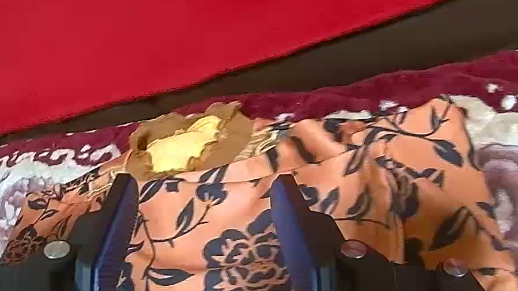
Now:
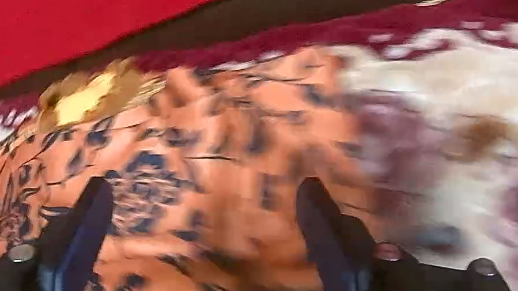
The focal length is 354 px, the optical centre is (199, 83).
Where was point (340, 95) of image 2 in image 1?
[471, 151]
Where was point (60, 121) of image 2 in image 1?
[156, 166]
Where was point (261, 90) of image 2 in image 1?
[398, 145]
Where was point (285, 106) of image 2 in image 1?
[424, 163]
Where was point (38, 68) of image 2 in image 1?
[114, 102]
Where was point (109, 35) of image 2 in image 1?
[198, 72]
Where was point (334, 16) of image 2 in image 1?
[439, 62]
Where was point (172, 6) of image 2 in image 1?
[271, 45]
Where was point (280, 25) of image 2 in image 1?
[386, 70]
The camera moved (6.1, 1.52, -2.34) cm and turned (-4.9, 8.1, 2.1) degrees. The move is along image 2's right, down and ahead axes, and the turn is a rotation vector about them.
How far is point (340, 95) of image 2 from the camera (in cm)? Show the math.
Match in image 1: (471, 151)
Lens distortion: too large to triangulate
Depth: about 24.2 cm
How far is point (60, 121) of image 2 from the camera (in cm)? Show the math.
Match in image 1: (156, 166)
Lens distortion: too large to triangulate
Depth: about 37.0 cm
